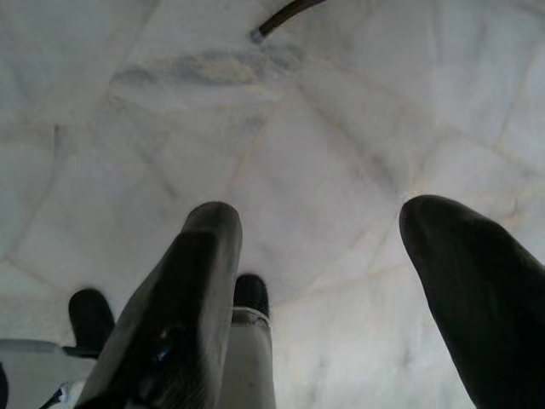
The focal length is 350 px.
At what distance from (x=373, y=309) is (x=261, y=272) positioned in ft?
0.73

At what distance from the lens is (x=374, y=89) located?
68.1 centimetres

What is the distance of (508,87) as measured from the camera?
691mm

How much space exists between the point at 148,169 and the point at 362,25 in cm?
52.0

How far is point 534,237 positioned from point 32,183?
38.56 inches

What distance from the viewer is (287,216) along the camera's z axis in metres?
0.66

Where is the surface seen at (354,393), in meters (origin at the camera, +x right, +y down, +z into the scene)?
(0.154, 0.355, 0.634)

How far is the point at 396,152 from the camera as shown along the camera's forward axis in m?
0.67

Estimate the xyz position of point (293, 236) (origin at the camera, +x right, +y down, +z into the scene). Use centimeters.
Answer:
(4.1, 6.5, 65.3)

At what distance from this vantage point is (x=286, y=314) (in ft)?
2.10

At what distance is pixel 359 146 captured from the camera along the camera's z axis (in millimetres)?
670

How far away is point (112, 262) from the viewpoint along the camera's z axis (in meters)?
0.65

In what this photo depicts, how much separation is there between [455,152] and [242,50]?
46.8cm

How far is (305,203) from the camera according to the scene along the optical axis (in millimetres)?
659

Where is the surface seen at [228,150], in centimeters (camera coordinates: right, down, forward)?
(-8.4, -10.1, 66.6)

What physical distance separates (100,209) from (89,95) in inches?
9.07

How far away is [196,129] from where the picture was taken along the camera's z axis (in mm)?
670

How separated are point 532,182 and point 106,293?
85.0 cm
